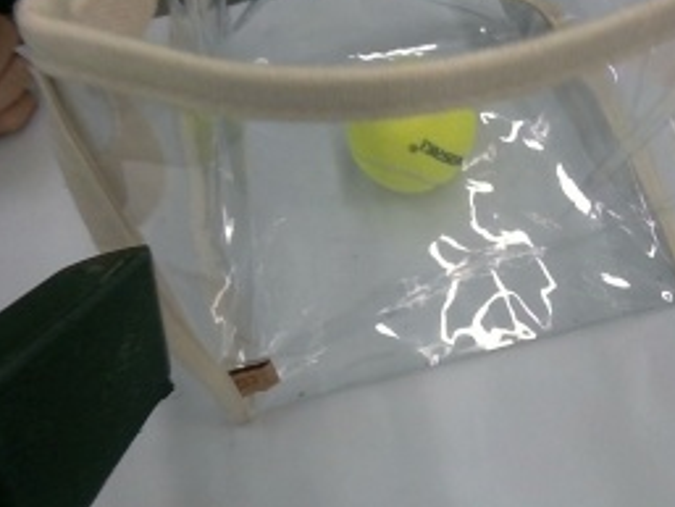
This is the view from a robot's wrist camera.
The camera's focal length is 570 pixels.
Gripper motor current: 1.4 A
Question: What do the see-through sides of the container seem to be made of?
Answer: They seem to be made of clear, flexible plastic.

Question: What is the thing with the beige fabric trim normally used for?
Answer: It is normally used for holding or carrying things.

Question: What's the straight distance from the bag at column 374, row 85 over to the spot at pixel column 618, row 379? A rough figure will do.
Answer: 0.24 metres

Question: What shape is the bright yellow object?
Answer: Round, like a sphere.

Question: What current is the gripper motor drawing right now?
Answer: 1.4 A

